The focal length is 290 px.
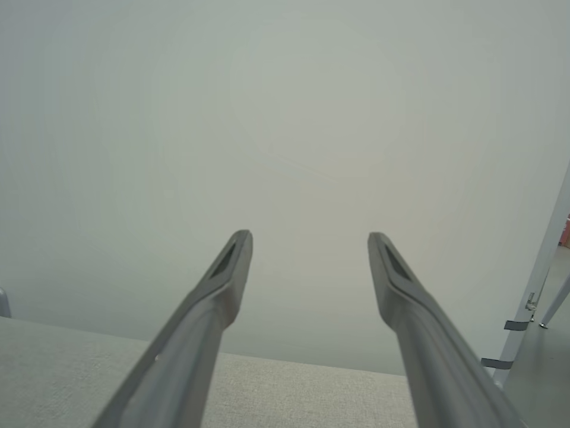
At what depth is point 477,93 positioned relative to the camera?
444 millimetres

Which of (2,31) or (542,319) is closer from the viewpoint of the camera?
(2,31)

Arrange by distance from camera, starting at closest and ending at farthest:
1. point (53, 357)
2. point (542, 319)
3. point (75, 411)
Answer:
1. point (75, 411)
2. point (53, 357)
3. point (542, 319)

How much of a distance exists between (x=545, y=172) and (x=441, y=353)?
56.6 cm

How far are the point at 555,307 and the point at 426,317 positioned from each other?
186.5 cm

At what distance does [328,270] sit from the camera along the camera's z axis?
56.4 centimetres

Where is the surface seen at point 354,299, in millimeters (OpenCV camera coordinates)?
(137, 169, 569)

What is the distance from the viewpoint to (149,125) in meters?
0.556

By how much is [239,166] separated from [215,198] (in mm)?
81

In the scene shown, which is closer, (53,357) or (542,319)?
(53,357)

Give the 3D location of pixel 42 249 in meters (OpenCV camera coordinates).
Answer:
(-0.554, 0.081, 0.676)

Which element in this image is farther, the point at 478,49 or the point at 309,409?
the point at 478,49

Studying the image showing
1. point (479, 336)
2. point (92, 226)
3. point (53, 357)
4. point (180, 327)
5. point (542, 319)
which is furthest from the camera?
point (542, 319)

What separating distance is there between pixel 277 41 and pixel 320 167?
0.221m

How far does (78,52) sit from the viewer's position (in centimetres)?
54.7

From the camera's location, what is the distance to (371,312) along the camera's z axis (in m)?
0.568

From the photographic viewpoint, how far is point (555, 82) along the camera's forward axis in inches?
16.43

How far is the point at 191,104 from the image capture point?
533mm

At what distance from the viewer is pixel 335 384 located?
1.292 feet

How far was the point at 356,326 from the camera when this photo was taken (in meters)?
0.582

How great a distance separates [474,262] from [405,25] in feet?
1.376

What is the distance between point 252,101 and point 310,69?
113 millimetres

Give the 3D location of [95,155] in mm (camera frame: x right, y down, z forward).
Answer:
(-378, -117, 592)
